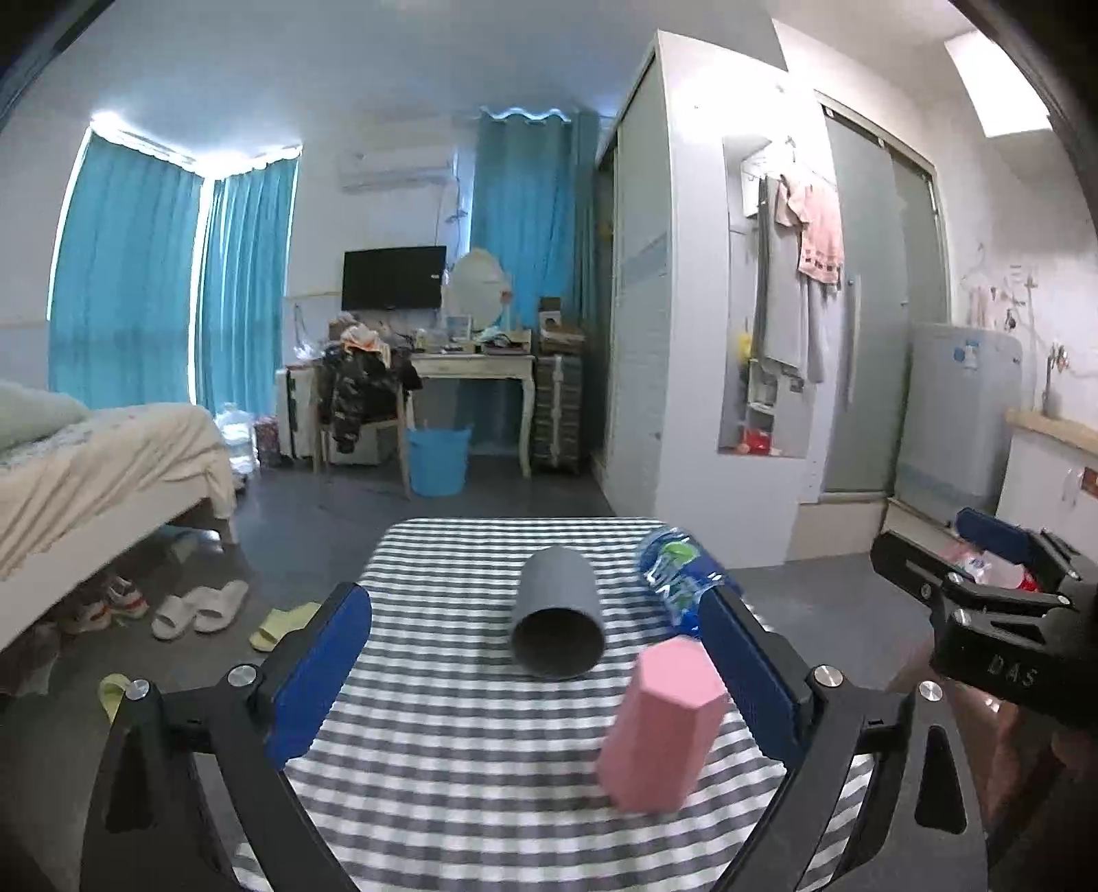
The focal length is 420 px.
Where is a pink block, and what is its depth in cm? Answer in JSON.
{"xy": [657, 744], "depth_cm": 16.4}
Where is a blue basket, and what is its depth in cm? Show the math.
Position in the image: (436, 453)
Edges: (439, 428), (440, 496)
Span in pixels = sqrt((440 - 439)^2 + (496 - 428)^2) = 68 px
Real span: about 33.5 cm
Distance = focal length * real span / span in pixels = 420 * 33.5 / 68 = 206.9 cm
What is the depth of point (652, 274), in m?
1.366
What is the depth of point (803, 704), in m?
0.057
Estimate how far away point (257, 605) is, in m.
1.072
